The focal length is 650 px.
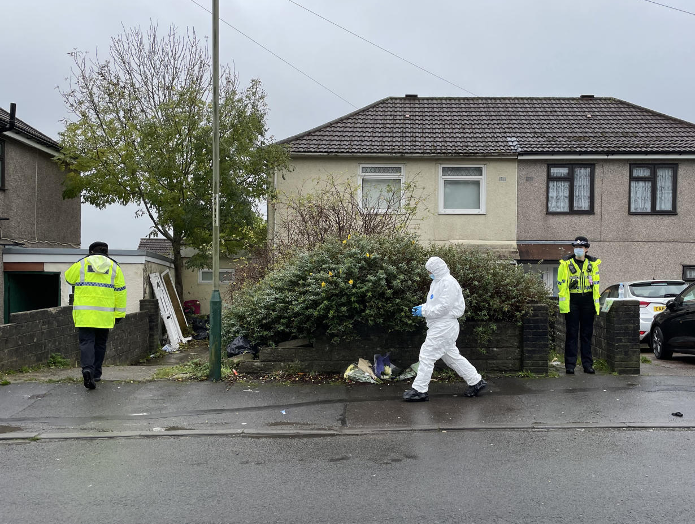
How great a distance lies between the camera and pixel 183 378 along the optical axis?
344 inches

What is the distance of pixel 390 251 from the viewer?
8.86 metres

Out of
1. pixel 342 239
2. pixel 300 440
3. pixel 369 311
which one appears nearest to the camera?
pixel 300 440

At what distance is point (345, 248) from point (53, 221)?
1455 cm

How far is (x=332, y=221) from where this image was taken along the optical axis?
12235 mm

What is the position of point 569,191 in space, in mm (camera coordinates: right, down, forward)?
(6412, -2042, 18733)

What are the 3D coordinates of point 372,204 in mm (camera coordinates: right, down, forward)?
(672, -1577, 17722)

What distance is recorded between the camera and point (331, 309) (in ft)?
27.8

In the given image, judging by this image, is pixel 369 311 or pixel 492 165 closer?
pixel 369 311

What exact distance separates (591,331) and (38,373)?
7.72 meters

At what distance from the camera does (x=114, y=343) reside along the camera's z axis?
12724 mm

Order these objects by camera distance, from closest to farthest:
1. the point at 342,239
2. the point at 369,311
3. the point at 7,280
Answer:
the point at 369,311 < the point at 342,239 < the point at 7,280

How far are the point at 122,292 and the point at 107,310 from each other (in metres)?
0.36

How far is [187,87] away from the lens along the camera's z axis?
18311 mm

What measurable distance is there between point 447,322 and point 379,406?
1.25 meters

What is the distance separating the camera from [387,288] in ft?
28.2

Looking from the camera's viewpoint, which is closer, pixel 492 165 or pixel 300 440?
pixel 300 440

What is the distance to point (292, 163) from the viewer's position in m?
18.8

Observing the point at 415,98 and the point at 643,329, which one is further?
the point at 415,98

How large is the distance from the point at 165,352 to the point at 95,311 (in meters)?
7.89

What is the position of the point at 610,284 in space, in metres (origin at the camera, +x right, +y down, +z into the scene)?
(7.50, 0.64, 18.47)

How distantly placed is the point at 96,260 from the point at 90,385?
1561 mm

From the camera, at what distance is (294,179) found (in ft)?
61.5
